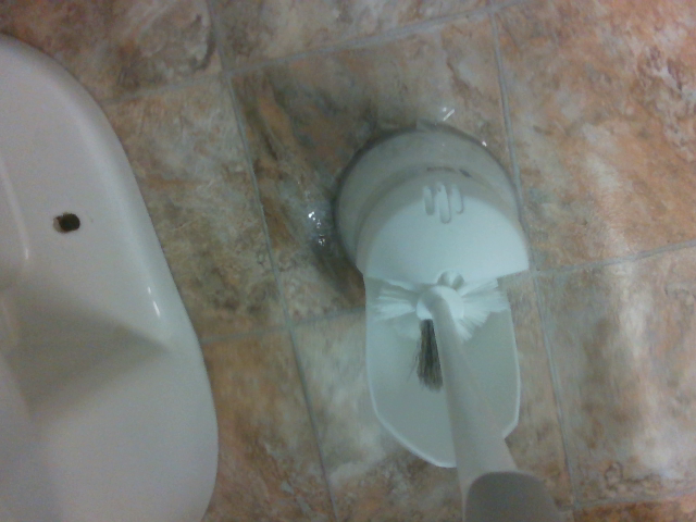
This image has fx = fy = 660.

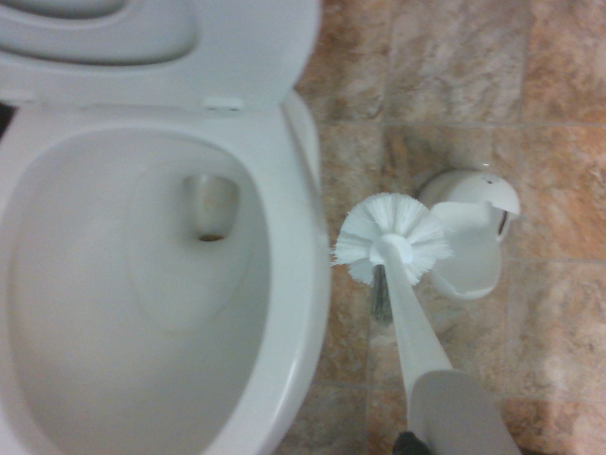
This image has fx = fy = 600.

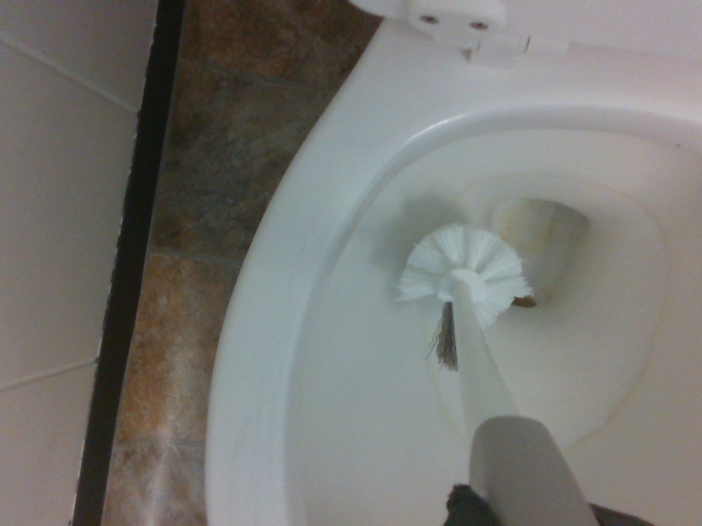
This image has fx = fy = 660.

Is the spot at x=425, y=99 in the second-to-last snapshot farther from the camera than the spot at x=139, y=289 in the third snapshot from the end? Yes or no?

Yes.

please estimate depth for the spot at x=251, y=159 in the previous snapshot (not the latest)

522 mm.

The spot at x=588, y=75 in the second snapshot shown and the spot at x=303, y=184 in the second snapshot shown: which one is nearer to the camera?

The spot at x=303, y=184 in the second snapshot shown.

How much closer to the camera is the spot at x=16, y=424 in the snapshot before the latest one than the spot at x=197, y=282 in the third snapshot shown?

219 mm.

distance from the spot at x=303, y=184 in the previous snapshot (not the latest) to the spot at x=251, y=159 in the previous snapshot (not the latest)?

53 mm.

